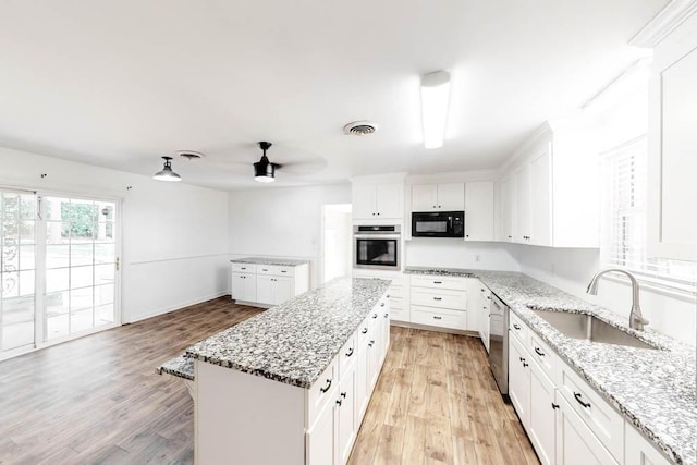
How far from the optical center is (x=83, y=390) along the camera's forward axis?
2398mm

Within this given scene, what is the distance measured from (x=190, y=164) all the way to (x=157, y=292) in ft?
8.33

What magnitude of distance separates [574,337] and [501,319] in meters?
0.50

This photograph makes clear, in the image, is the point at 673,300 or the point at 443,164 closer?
the point at 673,300

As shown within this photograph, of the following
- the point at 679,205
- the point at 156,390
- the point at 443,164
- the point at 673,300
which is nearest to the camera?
the point at 679,205

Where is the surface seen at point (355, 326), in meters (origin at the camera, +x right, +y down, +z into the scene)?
(0.05, 0.60, 1.64)

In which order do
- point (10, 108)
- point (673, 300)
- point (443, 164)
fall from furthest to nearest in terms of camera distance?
point (443, 164)
point (10, 108)
point (673, 300)

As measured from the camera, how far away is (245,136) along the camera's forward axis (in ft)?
7.92

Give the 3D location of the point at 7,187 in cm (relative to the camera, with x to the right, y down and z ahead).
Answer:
(-395, -52, 296)

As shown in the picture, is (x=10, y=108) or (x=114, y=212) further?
(x=114, y=212)

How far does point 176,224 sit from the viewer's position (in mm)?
4895

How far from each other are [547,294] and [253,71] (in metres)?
3.03

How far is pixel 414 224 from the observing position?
408 cm

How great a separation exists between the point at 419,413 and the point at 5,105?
395 cm

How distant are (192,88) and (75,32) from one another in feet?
1.72

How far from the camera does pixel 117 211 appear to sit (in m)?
4.02

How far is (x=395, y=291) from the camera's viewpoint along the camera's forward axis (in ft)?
13.0

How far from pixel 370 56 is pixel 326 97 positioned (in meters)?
0.49

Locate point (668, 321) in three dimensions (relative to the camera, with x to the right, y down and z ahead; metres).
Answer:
(1.81, 0.51, 1.45)

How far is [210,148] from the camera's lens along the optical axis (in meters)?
2.78

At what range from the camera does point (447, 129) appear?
230 centimetres

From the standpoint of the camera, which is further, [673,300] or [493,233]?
[493,233]

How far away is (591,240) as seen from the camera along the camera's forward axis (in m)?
2.06
